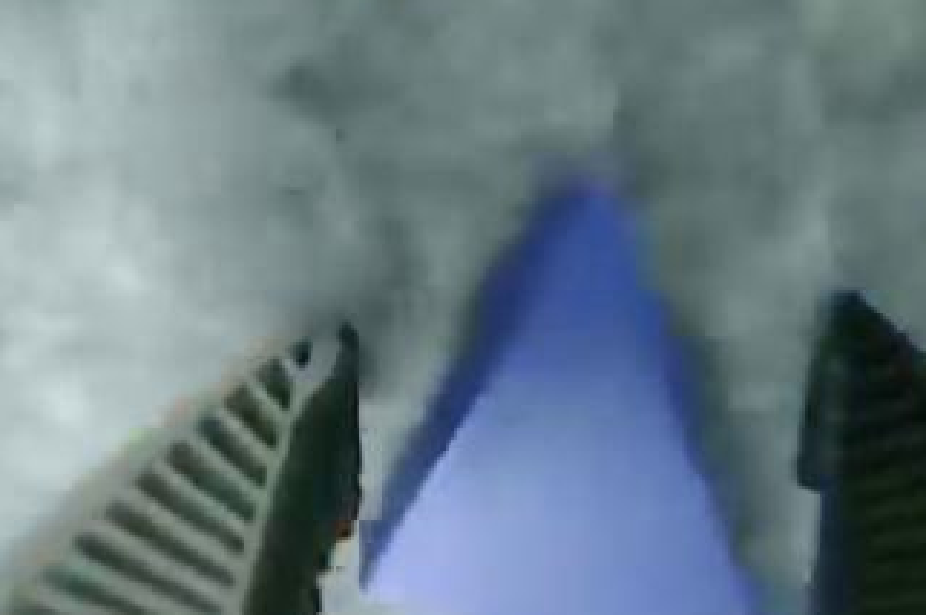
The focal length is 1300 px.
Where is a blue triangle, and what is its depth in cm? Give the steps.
Position in the image: (550, 527)
Endpoints: (365, 564), (696, 457)
Span in pixels = √((696 - 365)² + (564 - 457)²) = 348 px
Physical span ≈ 3.0 cm
Distance = focal length · physical span / span in pixels = 1300 · 3.0 / 348 = 11.2 cm
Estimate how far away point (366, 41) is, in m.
0.10
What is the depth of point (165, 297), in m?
0.11
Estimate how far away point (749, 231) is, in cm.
10.5
